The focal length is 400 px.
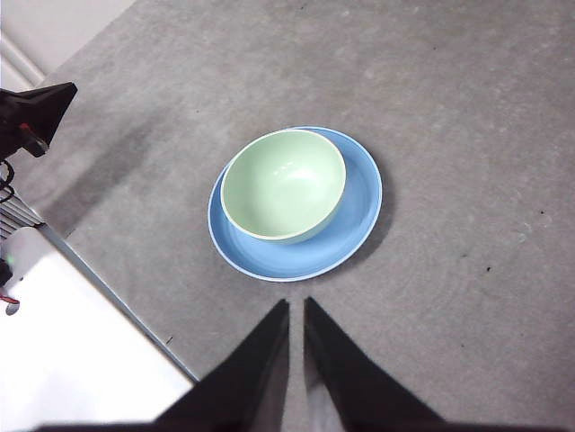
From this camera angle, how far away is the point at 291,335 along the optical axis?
0.40m

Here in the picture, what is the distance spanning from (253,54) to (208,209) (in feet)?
0.94

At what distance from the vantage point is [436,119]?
0.49 metres

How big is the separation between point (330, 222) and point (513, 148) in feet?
0.72

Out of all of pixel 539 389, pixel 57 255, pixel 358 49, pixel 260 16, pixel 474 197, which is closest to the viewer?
pixel 539 389

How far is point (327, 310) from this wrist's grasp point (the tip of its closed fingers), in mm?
293

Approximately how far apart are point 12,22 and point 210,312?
4.288ft

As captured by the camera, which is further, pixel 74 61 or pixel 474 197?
pixel 74 61

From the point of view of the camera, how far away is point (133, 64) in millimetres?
687

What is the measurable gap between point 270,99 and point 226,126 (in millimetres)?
73

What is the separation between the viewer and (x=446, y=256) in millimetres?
404

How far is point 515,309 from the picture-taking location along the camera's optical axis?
367 mm

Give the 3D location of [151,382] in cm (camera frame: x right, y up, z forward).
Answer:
(-14.6, -17.1, 41.4)

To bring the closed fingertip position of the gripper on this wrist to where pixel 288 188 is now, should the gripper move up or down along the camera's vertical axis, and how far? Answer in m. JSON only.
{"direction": "up", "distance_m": 0.061}

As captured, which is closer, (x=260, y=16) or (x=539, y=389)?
(x=539, y=389)

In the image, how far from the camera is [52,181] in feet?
1.95

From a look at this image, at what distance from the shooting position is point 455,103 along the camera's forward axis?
490mm

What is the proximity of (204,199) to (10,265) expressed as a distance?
0.27 metres

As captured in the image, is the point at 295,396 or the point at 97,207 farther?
the point at 97,207

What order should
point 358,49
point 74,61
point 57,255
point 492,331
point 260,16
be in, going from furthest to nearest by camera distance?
point 74,61
point 260,16
point 358,49
point 57,255
point 492,331

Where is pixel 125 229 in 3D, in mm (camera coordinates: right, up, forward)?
(-216, -19, 519)

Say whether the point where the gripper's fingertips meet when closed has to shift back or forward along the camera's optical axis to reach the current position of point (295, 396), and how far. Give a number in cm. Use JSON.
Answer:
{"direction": "forward", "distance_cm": 25.3}

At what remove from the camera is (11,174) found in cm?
59.6

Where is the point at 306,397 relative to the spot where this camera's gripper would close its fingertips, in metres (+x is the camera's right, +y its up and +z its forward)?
(0.010, -0.138, 0.249)

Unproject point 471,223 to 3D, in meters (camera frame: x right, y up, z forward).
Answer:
(0.180, -0.009, 0.414)

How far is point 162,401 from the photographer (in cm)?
40.2

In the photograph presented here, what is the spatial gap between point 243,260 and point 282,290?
5.5cm
